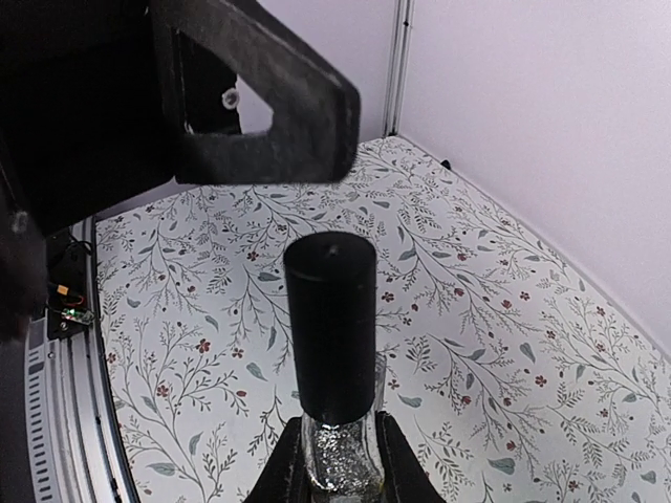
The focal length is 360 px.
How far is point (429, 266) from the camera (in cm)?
52.0
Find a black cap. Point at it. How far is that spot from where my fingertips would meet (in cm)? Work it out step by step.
Where the fingertips would meet: at (341, 431), depth ≈ 9.3 cm
Black cap: at (329, 266), depth ≈ 5.0 cm
Ahead = object depth - fingertip depth = 5.0 - 9.3 = -4.3 cm
Right of the fingertips ≈ -0.2 cm
Down from the fingertips ≈ -5.0 cm
Straight-line distance = √(ahead² + right² + down²) = √((-4.3)² + (-0.2)² + (-5.0)²) = 6.6 cm
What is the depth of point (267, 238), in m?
0.553
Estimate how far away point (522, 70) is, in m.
0.512
